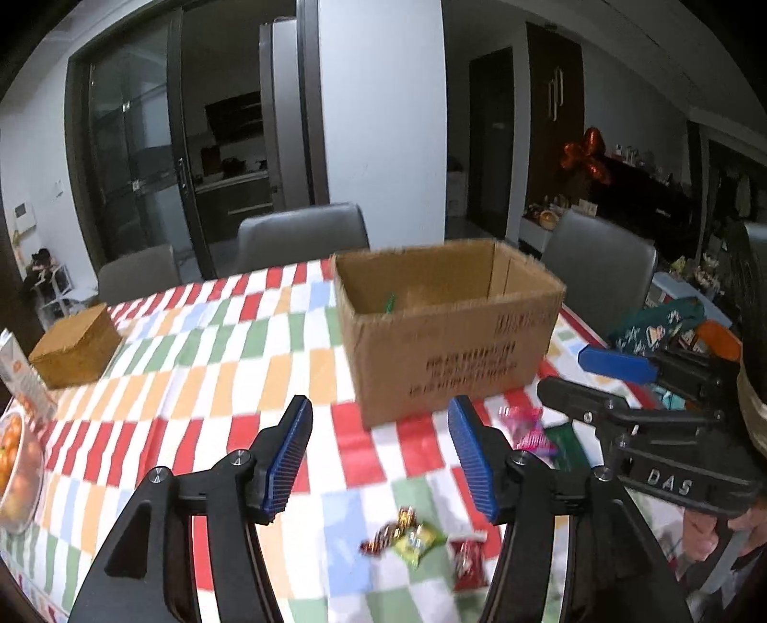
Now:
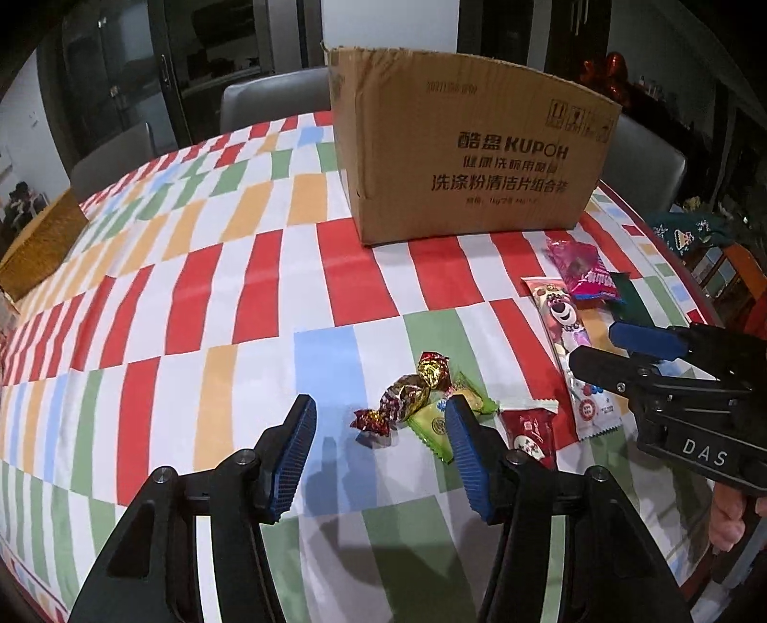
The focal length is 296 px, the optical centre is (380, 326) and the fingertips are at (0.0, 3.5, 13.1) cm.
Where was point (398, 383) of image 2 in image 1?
[385, 528]
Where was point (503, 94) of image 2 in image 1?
[458, 327]
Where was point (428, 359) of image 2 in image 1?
[404, 509]
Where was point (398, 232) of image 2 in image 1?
[388, 418]
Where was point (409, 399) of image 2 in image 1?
[392, 534]
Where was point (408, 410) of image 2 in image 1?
[392, 541]
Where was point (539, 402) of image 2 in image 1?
[473, 536]
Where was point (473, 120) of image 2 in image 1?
[437, 349]
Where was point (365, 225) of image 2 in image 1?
[364, 419]
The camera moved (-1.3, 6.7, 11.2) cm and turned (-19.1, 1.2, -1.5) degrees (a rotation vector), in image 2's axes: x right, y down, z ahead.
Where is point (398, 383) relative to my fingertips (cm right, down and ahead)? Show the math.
In image 1: (385, 528)
Lens distortion: noticeable, but triangulation still works here
Without the rotation = (385, 528) rotated by (19.1, -1.2, 1.5) degrees = (375, 406)
Shift in x = 375 - 398 = -23 px
Pixels from centre = 375 - 380 = -5 px
Depth = (focal length * move right - pixels from centre * move ahead) / shift = (296 * (-1.3) - (-5) * 11.2) / (-23) = (-384.8 - (-56)) / (-23) = -328.8 / (-23) = 14.3 cm
Right of the camera = (x - centre x) * depth / focal length = (398 - 380) * 14.3 / 296 = 0.9 cm
Down from the camera = (y - centre y) * depth / focal length = (383 - 326) * 14.3 / 296 = 2.8 cm
From the fingertips = (right, down, depth) - fingertips = (0.9, 2.8, 14.3) - (0.0, 3.5, 13.1) = (0.9, -0.7, 1.2) cm
Would closing now pinch that exact spot? maybe
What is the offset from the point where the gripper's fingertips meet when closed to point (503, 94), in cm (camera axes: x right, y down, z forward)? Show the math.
In image 1: (458, 327)
Lens distortion: too large to triangulate
Estimated depth ≈ 13.2 cm
Right of the camera ≈ 7.9 cm
Down from the camera ≈ -14.8 cm
From the fingertips = (right, down, depth) - fingertips = (7.9, -14.8, 13.2) - (0.0, 3.5, 13.1) = (7.9, -18.3, 0.1) cm
Would closing now pinch that exact spot? no
